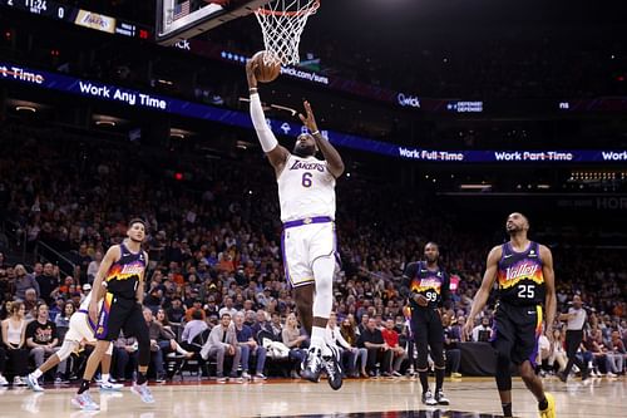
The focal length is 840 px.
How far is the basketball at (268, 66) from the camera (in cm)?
719.9
